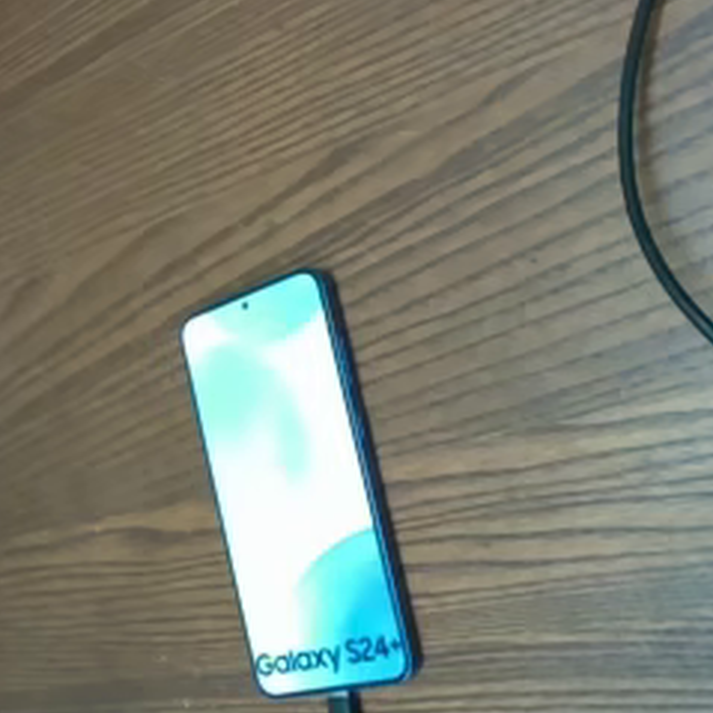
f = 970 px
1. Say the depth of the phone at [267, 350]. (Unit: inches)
Depth: 14.9 inches.
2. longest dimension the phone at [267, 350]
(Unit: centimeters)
close to 15.6 centimeters
